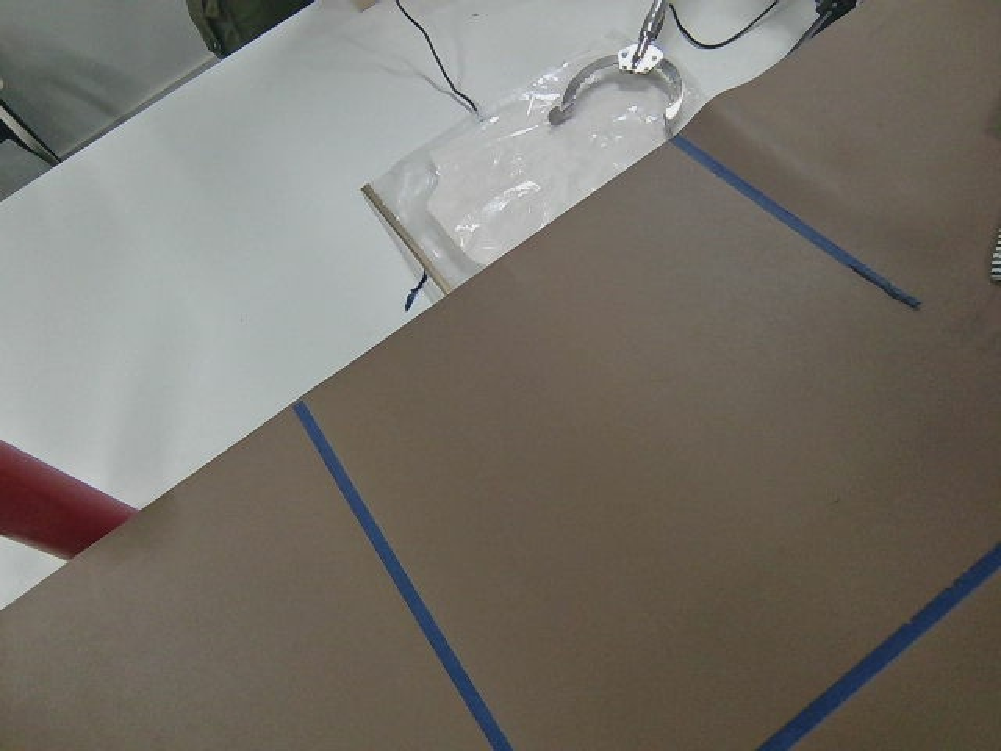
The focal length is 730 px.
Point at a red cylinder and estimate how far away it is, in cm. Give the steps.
Pixel: (57, 515)
Endpoints: (32, 545), (68, 476)
Span in the image = √((68 - 32)² + (545 - 476)²) = 78 px
Actual span ≈ 6.0 cm
Depth = focal length · actual span / span in the image = 730 · 6.0 / 78 = 56.2 cm
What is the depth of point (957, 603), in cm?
42.2
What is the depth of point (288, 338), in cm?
77.4
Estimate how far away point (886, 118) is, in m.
0.604
